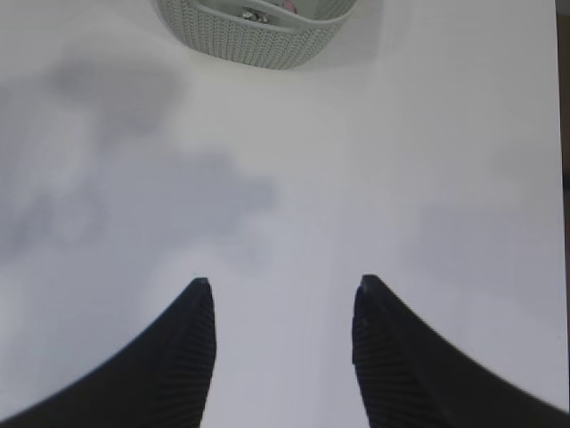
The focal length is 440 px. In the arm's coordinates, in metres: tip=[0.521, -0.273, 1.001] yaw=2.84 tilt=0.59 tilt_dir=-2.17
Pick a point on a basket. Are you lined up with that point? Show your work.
Basket: pixel (259, 36)
Going straight down, the gripper lands at: (222, 268)
Error right in the picture ~ 0.021 m
Error up in the picture ~ 0.162 m
Picture right, in the arm's axes = (cos(yaw), sin(yaw)) = (cos(2.84), sin(2.84)) = (-0.955, 0.297)
Picture up, in the arm's axes = (-sin(yaw), cos(yaw)) = (-0.297, -0.955)
Move = error right * picture right + error up * picture up = 0.021 * (-0.955, 0.297) + 0.162 * (-0.297, -0.955) = (-0.068, -0.148) m
Target = tip + move = (0.521, -0.273) + (-0.068, -0.148) = (0.453, -0.421) m
Length of the move = sqrt((-0.068)**2 + (-0.148)**2) = 0.163 m
Lined up (within 0.02 m)? 0.163 >= 0.02, so no
